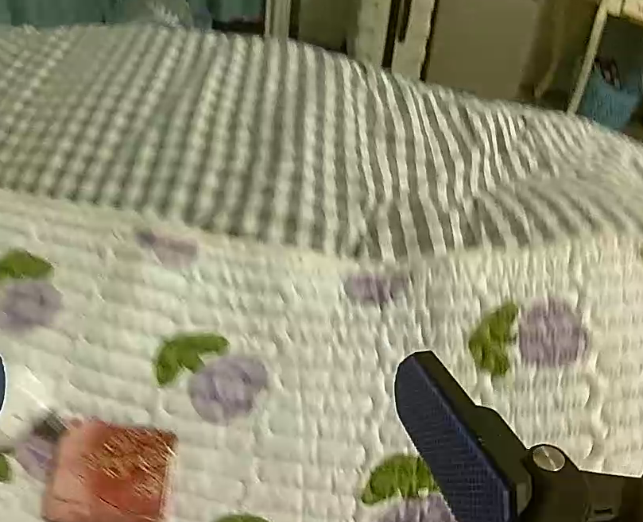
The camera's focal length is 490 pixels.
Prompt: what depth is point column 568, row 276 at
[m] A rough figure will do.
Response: 0.3

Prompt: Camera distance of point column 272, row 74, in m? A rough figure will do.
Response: 0.4

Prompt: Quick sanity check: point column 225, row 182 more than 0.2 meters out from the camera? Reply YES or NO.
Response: YES

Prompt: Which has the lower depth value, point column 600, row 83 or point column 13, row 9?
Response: point column 13, row 9

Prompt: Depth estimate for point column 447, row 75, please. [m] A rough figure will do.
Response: 1.7

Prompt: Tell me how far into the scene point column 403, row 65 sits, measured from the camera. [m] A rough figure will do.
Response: 1.7

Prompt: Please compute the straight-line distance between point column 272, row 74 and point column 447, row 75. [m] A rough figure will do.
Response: 1.5

